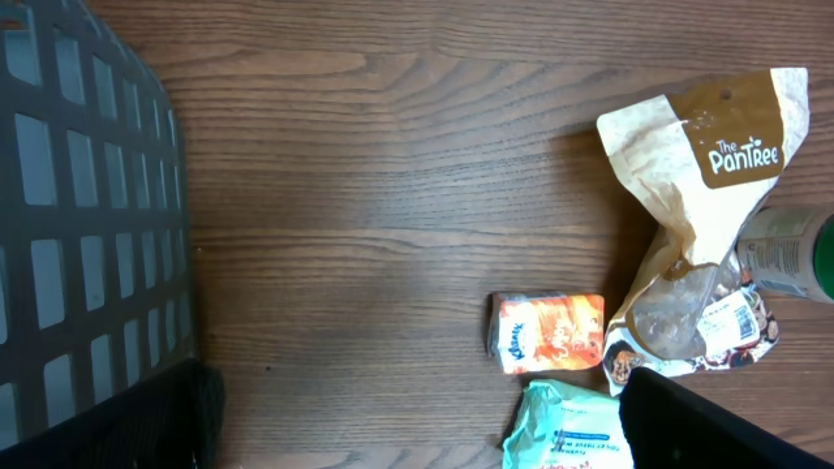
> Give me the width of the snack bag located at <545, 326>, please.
Around 52 mm across.
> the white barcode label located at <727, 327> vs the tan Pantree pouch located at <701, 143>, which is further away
The white barcode label is deeper.
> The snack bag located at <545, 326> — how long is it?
79 mm or so.
